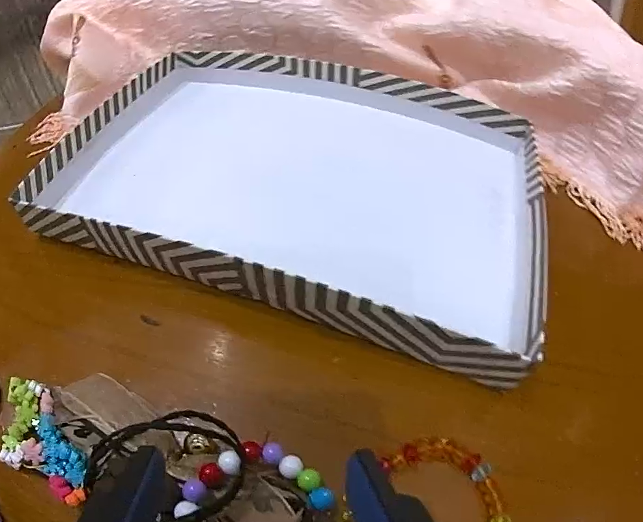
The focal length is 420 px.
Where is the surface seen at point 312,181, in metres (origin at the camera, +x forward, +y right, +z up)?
(0.283, -0.005, 0.054)

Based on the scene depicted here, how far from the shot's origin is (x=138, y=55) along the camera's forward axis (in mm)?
377

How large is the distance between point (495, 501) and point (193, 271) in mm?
189

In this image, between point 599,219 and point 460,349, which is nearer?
point 460,349

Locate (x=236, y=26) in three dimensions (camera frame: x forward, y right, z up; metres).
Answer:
(0.349, -0.068, 0.228)

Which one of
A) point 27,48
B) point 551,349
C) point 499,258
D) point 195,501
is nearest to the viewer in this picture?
point 195,501

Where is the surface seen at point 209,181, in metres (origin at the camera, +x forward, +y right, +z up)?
(0.281, -0.075, 0.057)

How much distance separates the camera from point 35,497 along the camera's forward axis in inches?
5.52

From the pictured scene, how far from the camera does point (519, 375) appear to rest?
0.177 m

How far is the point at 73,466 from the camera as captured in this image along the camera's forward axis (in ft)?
0.463

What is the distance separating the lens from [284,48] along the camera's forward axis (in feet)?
1.208

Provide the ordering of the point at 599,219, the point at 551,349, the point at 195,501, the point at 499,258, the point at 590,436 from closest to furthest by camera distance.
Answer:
the point at 195,501
the point at 590,436
the point at 551,349
the point at 499,258
the point at 599,219

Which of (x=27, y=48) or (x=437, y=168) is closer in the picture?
(x=437, y=168)

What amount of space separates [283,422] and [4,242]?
0.835 ft

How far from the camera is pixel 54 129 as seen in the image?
1.165ft

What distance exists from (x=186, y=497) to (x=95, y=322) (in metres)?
0.123

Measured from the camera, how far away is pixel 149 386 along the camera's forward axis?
0.607ft

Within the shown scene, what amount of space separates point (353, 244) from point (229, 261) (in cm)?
8.2

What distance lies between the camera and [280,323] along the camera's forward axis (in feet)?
0.697

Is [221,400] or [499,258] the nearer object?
[221,400]

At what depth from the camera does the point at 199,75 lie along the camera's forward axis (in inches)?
14.78

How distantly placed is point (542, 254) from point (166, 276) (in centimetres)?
21.2

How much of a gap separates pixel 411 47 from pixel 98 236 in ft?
1.073
